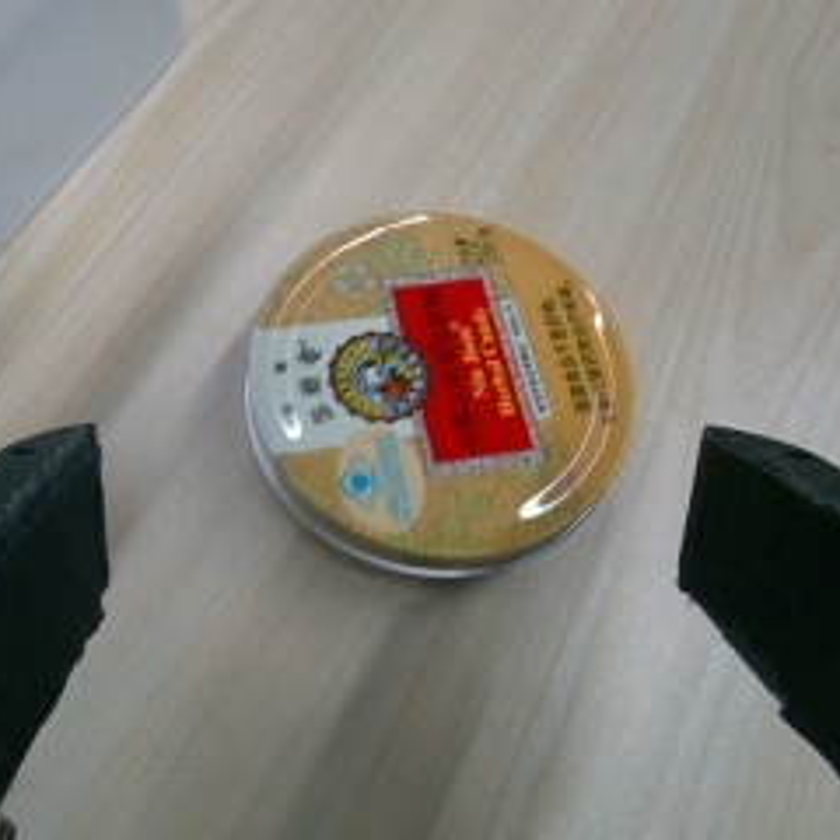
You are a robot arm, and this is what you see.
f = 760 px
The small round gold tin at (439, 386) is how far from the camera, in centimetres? 13.6
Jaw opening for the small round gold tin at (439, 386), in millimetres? 70
